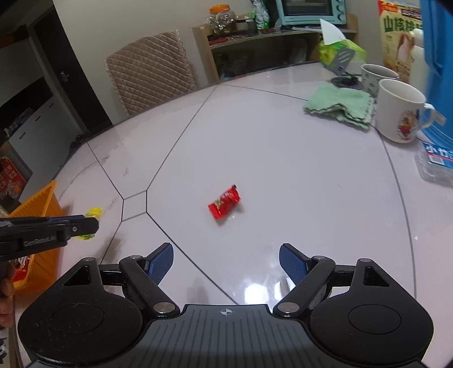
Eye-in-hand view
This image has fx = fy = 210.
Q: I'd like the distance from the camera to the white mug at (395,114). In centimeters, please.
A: It's about 21.8 centimeters away.
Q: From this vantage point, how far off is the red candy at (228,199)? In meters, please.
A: Depth: 0.242 meters.
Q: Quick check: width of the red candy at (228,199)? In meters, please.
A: The red candy at (228,199): about 0.020 meters.
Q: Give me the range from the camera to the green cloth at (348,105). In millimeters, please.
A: Somewhere near 296 millimeters.
